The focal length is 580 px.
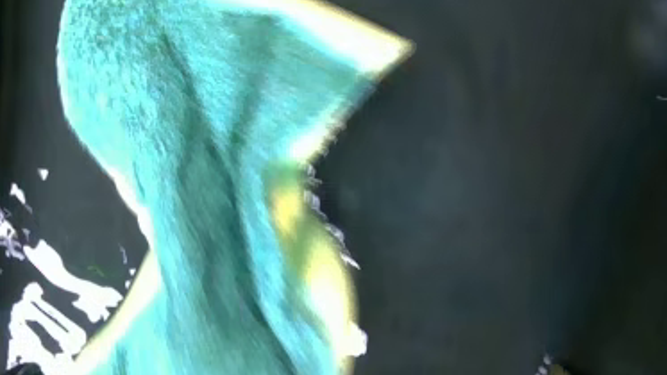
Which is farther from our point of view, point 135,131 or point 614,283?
point 614,283

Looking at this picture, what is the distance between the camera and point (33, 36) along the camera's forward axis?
14.2 cm

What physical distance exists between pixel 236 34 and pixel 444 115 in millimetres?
62

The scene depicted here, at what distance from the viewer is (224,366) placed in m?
0.14

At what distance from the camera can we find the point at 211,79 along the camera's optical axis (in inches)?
4.57

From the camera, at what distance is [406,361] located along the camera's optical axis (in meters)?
0.18

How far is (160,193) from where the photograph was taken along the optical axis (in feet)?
0.40

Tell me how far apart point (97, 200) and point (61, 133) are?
0.068 feet

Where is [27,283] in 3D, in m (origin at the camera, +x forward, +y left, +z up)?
(0.164, 0.090, -0.028)

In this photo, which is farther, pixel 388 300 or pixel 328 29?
pixel 388 300

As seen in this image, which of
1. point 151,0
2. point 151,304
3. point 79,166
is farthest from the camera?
point 79,166

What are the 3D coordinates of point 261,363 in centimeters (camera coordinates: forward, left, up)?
(14.0, 1.8, -4.3)

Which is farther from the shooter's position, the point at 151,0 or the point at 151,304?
the point at 151,304

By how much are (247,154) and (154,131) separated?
0.02m

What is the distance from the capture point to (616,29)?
14.5cm

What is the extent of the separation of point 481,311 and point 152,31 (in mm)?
118

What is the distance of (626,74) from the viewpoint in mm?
149

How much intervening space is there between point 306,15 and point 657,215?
4.43 inches

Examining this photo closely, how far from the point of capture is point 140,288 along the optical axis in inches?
5.29

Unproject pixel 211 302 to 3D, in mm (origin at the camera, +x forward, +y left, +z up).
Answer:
(132, 28, -26)

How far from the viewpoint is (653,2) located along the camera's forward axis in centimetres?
14.3

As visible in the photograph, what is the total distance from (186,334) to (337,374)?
1.51 inches

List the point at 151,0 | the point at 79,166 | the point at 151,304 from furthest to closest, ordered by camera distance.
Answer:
1. the point at 79,166
2. the point at 151,304
3. the point at 151,0
